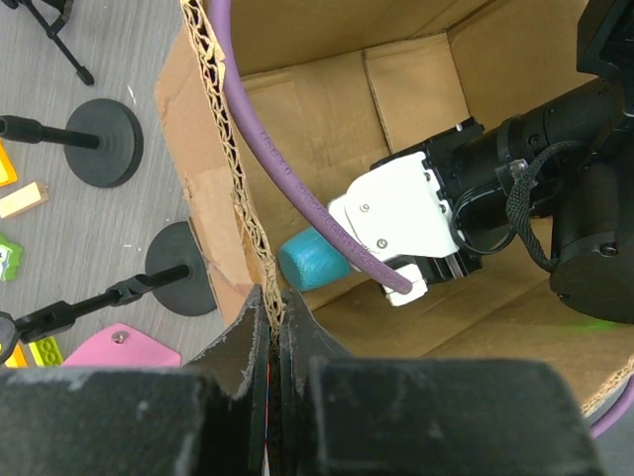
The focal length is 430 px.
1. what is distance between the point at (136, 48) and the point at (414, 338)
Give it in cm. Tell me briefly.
As the crow flies, the point at (136, 48) to the point at (414, 338) is 46.5 cm.
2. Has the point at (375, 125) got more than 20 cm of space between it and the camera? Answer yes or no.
yes
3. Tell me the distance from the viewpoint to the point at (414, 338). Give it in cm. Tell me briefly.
Relative to the camera, the point at (414, 338) sits at a depth of 26.9 cm.
